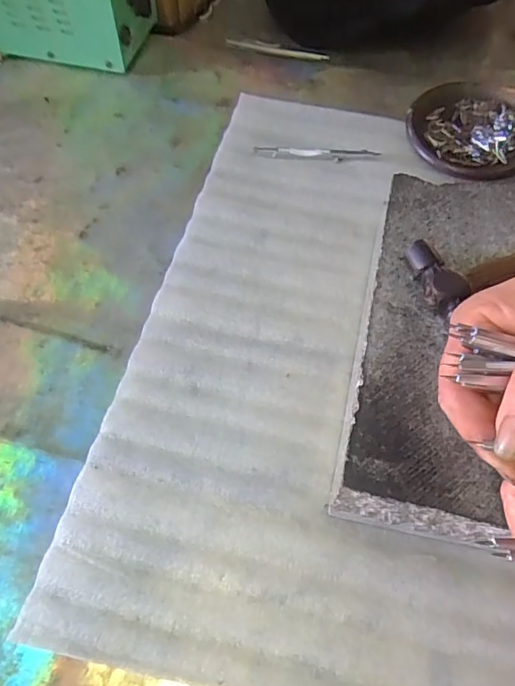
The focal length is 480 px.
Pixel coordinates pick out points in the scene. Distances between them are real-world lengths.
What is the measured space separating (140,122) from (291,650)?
45.8 cm

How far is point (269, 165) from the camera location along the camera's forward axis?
434 millimetres

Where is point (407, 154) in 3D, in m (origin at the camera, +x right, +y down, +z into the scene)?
(0.131, -0.162, 0.419)

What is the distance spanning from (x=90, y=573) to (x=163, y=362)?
0.143 metres

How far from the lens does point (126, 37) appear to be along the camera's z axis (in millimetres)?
493

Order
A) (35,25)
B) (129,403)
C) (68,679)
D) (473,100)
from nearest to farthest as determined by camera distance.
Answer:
(68,679) < (129,403) < (473,100) < (35,25)

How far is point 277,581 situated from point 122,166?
368 millimetres

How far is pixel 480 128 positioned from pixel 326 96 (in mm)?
146

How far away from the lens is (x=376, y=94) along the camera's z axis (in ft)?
1.545

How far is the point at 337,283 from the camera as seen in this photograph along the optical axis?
1.217ft

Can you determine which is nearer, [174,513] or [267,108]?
[174,513]

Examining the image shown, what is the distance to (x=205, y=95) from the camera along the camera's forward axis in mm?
483

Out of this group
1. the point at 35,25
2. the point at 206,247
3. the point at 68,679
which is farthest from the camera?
the point at 35,25

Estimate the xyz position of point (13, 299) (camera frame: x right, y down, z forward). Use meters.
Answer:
(-0.186, -0.031, 0.386)

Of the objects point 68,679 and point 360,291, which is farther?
point 360,291

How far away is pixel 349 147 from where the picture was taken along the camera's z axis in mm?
431

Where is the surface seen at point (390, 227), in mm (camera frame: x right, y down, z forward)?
(90, -76, 321)

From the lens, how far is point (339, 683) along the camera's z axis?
0.813ft

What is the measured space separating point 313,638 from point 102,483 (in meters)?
0.161

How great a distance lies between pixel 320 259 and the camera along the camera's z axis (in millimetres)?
383

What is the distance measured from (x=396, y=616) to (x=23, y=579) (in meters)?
0.225

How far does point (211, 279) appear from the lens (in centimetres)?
37.7

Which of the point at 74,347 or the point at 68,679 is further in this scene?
the point at 74,347
